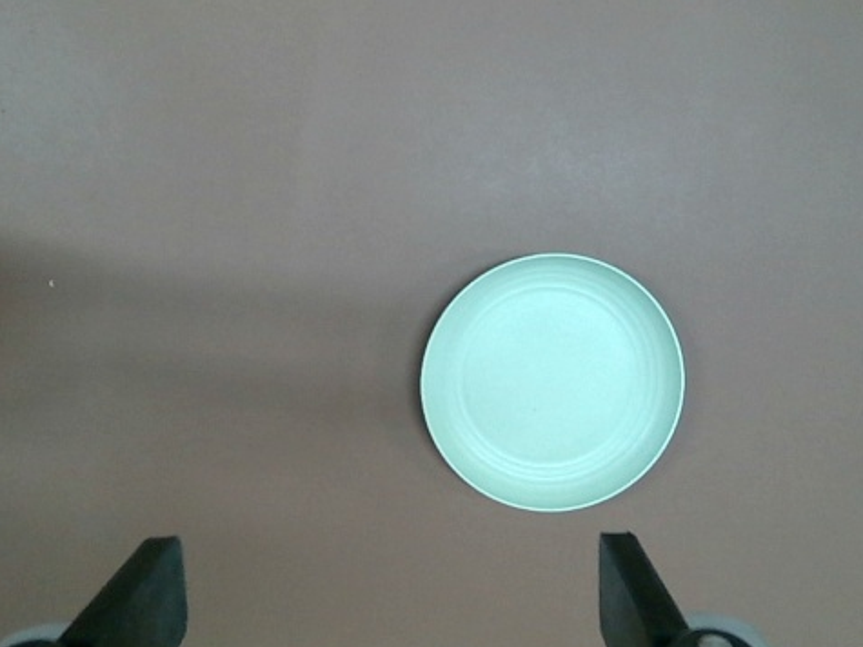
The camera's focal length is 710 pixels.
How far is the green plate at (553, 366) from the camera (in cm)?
60.7
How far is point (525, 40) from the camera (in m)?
0.592
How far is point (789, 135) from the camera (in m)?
0.597
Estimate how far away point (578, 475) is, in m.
0.617
